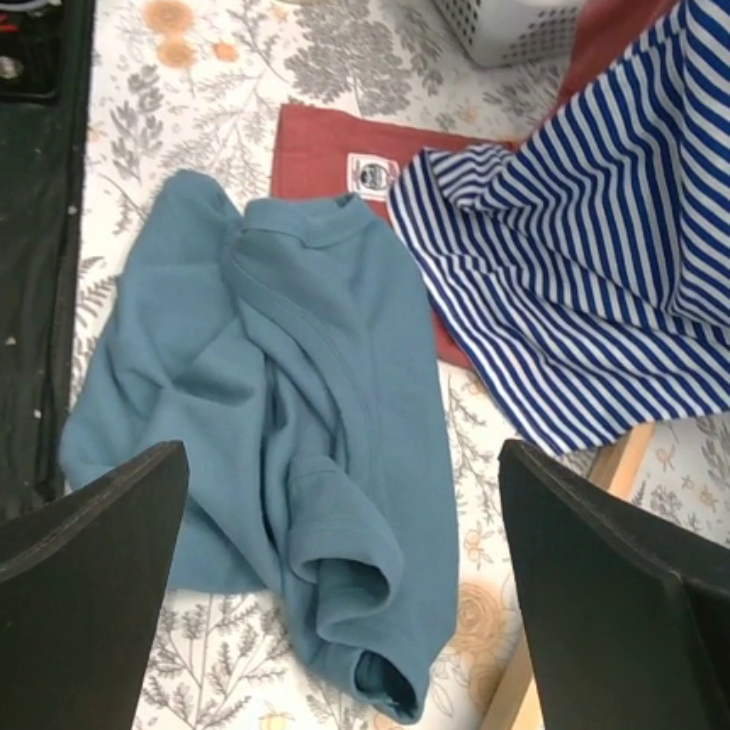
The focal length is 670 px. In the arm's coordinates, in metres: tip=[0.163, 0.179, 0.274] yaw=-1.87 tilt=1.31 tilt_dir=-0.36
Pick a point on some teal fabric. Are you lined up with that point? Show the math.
Teal fabric: at (265, 343)
Spot straight below the gripper: (248, 587)
Gap right in the image ≈ -0.001 m
Gap up in the image ≈ 0.138 m
Image right, in the arm's axes = (cos(yaw), sin(yaw)) = (cos(-1.87), sin(-1.87)) = (-0.295, -0.956)
Image up, in the arm's axes = (-sin(yaw), cos(yaw)) = (0.956, -0.295)
Move = gap right · image right + gap up · image up = -0.001 · (-0.295, -0.956) + 0.138 · (0.956, -0.295) = (0.132, -0.040) m
Goal = tip + move = (0.163, 0.179) + (0.132, -0.040) = (0.295, 0.139) m
Distance to move = √(0.132² + (-0.040)²) = 0.138 m
Lined up (within 0.02 m)? 0.138 ≥ 0.02, so no
